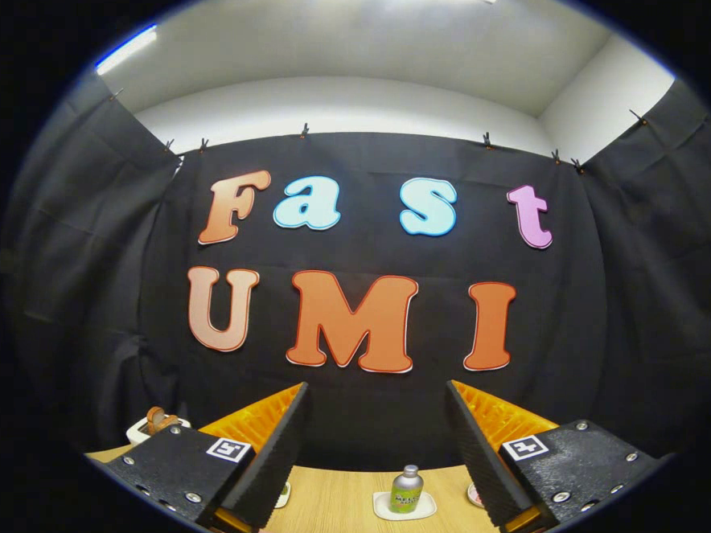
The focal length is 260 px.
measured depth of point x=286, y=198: 81 centimeters
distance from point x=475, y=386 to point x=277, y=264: 72 centimeters
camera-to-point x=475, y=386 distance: 63 centimeters
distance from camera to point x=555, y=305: 66 centimeters
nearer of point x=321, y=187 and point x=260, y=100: point x=321, y=187
